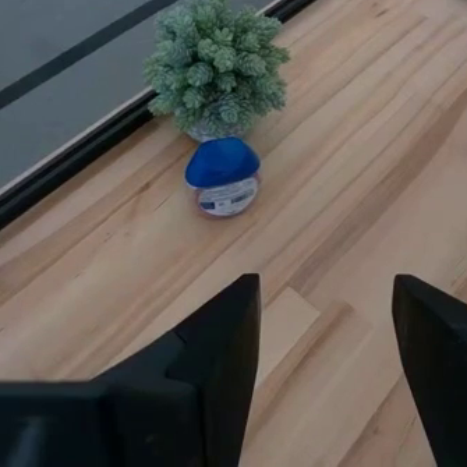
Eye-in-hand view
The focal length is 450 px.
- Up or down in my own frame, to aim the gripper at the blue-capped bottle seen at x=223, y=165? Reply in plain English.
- Go down.
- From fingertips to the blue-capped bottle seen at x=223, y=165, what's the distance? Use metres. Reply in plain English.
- 0.312 meters.
